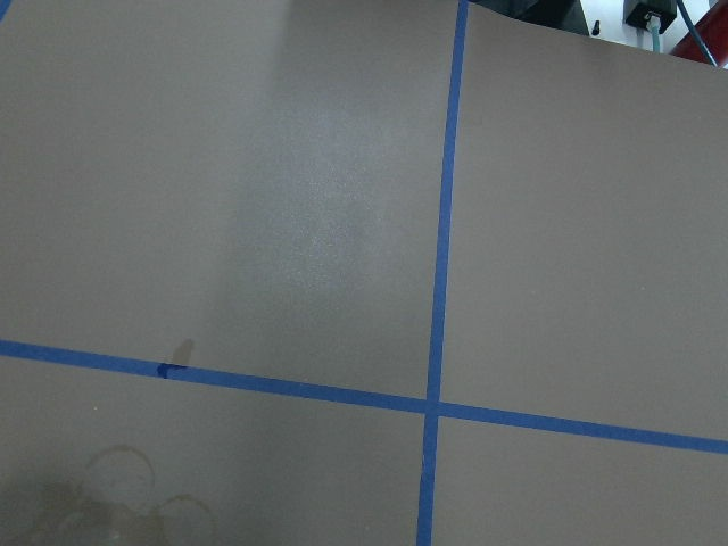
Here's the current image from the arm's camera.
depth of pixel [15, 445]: 33 centimetres
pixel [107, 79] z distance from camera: 43 centimetres
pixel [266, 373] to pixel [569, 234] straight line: 28 centimetres
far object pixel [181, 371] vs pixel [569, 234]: pixel [569, 234]
